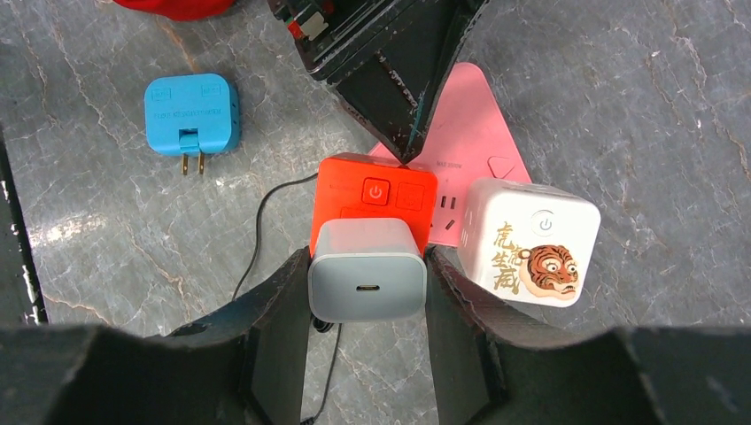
If I drag the plug @ (x=191, y=108) straight away from the pink triangular power strip @ (x=470, y=150), which way does it move in the image, left or right?
Answer:
left
If a gripper meant to grasp the leftmost of the pink triangular power strip @ (x=470, y=150) or the plug @ (x=191, y=108) in the image slipped onto the other one, which did it end up grasping?
Answer:
the pink triangular power strip
